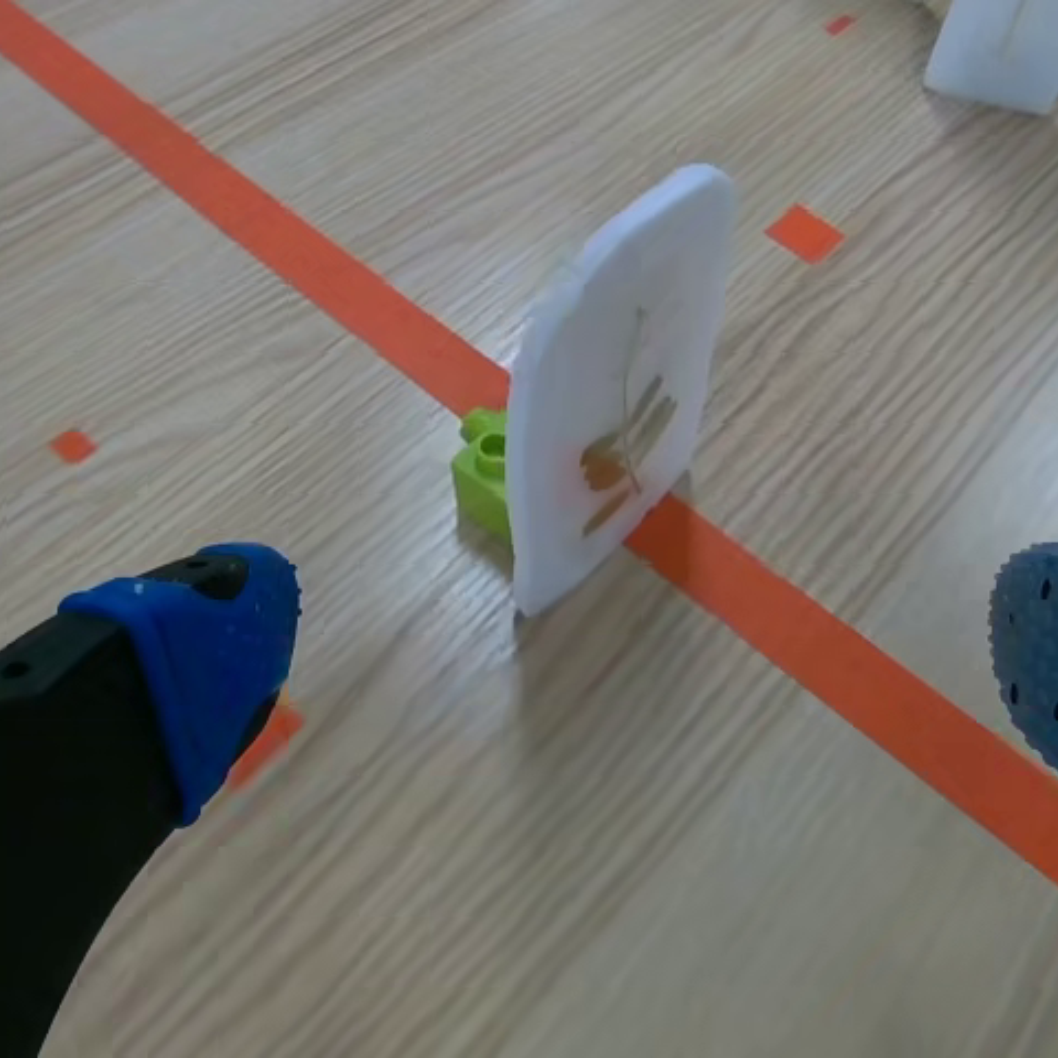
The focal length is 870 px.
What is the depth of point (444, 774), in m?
0.18
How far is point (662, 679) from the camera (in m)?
0.19
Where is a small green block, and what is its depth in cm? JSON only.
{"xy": [488, 470], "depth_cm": 19.3}
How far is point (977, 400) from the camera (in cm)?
23.1
